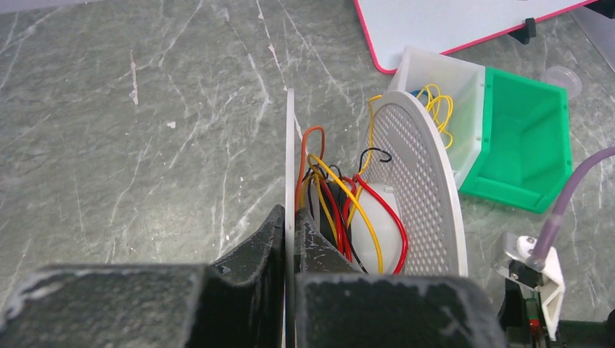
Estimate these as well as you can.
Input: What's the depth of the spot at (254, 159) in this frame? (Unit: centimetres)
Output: ~45.2 cm.
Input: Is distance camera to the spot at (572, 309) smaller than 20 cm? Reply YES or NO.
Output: NO.
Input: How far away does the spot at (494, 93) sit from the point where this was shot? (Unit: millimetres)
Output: ~475 mm.
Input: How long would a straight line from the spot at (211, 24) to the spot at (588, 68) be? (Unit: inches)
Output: ~27.1 in.
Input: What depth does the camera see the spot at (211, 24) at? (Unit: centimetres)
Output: ~53.4 cm.
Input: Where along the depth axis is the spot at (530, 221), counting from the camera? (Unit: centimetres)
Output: ~45.4 cm.
